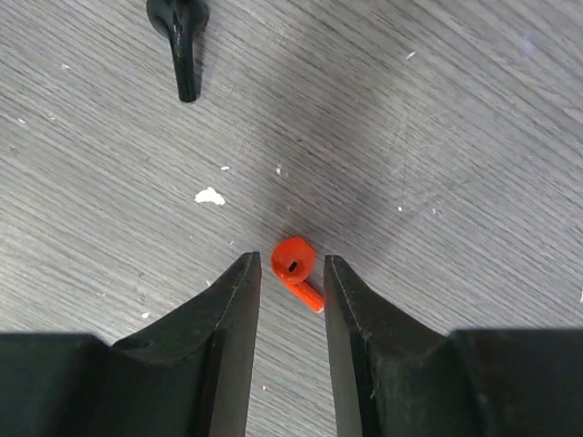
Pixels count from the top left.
| point (x=6, y=48) observed depth | 6 inches |
| 3D dist point (x=481, y=73) to point (x=313, y=96) | 2 inches |
| distance camera to point (x=426, y=103) | 5 inches |
